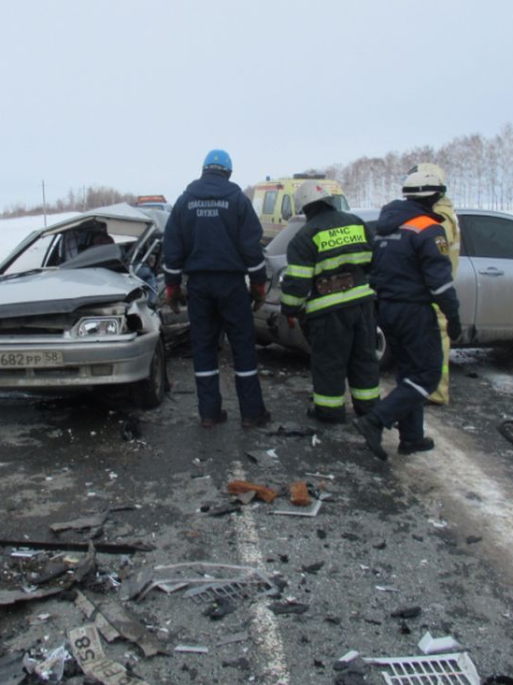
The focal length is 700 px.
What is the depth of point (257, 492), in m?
4.238
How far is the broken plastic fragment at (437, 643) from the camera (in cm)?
274.8
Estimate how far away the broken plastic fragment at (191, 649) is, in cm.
272.7
